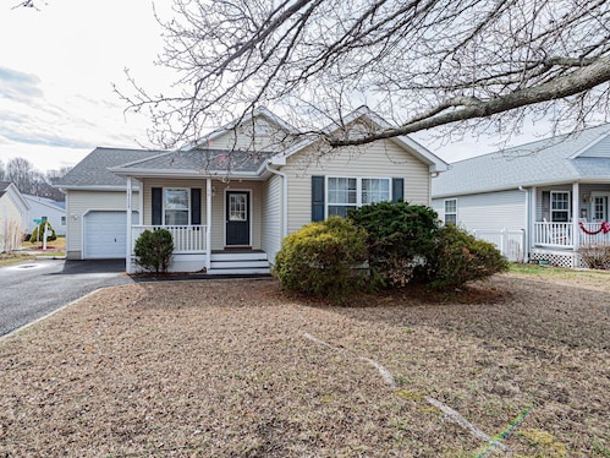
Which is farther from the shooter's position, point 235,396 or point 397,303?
point 397,303

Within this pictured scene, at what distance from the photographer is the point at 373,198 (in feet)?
32.9

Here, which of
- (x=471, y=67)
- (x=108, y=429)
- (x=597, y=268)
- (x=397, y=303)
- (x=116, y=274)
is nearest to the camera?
(x=108, y=429)

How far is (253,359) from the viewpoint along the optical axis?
3645 mm

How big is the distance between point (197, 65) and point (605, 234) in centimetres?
1530

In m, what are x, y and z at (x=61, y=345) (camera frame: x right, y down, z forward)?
(-2.99, 1.43, 3.80)

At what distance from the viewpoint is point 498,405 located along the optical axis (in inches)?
118

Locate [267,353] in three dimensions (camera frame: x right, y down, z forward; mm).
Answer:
(-459, 1428, 3842)

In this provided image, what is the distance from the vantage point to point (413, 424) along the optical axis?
262cm

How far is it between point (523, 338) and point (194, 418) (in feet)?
14.7

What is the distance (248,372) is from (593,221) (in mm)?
16933

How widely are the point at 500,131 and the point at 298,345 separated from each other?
5.52 meters

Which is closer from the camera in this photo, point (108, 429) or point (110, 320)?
point (108, 429)

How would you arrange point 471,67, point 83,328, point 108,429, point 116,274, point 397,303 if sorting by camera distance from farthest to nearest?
point 116,274
point 397,303
point 471,67
point 83,328
point 108,429

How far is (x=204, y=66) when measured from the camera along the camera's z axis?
414 centimetres

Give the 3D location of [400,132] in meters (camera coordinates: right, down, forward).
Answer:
(1.34, -1.39, 4.93)

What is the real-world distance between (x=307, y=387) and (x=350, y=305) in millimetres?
3459

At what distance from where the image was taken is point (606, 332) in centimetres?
529

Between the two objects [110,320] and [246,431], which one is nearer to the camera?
[246,431]

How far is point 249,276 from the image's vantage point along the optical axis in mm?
9594

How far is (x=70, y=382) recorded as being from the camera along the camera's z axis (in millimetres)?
2922

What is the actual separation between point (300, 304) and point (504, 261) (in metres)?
4.36

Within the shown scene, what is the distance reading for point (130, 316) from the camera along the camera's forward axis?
5119mm
